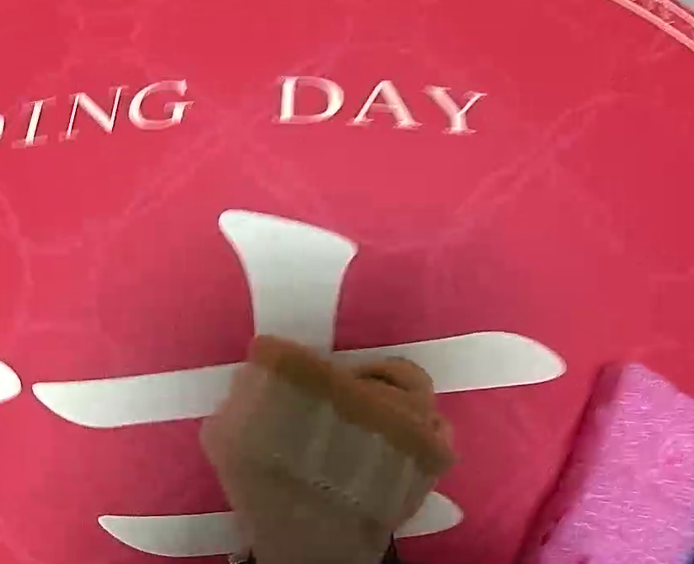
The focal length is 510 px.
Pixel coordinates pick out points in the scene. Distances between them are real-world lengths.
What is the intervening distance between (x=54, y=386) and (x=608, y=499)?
153mm

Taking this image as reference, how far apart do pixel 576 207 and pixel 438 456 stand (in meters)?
0.103

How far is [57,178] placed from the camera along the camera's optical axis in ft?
0.453

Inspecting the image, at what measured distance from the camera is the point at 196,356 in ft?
0.423

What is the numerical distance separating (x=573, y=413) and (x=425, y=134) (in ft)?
0.304

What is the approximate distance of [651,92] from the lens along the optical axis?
0.166 metres

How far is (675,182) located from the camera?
0.516ft

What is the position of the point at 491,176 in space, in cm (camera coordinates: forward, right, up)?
(14.8, 4.3, 3.3)

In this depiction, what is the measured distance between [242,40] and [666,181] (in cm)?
15.2

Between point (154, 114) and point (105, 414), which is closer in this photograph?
point (105, 414)

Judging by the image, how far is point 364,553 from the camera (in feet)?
0.258

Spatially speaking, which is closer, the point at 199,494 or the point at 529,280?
the point at 199,494

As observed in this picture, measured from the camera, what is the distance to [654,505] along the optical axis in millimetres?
109

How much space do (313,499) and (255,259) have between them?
7.4cm

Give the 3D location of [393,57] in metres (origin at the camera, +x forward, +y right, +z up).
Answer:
(0.156, 0.015, 0.075)

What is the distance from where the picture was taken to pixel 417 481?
83 millimetres

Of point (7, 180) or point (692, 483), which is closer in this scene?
point (692, 483)

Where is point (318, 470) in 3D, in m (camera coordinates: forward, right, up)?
(0.080, -0.005, -0.031)

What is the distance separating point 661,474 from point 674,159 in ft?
0.381

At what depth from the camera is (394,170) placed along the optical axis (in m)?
0.146

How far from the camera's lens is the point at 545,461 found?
0.130 m
